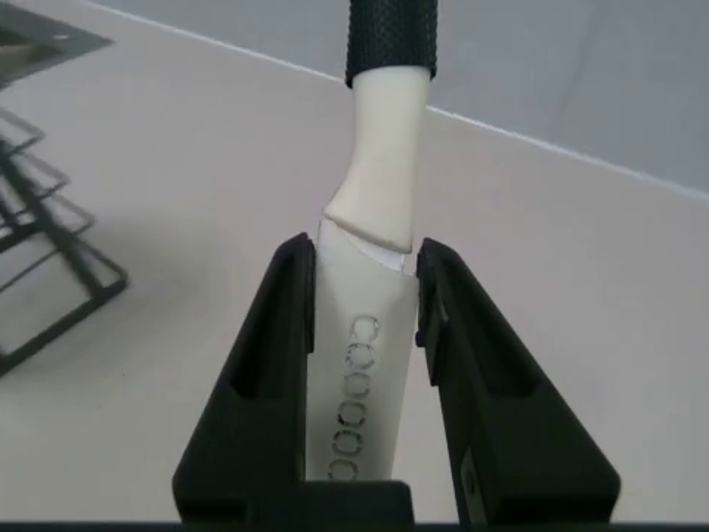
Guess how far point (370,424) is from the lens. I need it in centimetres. 12 cm
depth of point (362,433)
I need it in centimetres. 12 cm
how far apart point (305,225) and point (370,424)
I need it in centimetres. 30 cm
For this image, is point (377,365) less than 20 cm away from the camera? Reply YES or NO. YES
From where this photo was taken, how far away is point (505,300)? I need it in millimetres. 363 mm
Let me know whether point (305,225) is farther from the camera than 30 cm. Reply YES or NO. YES
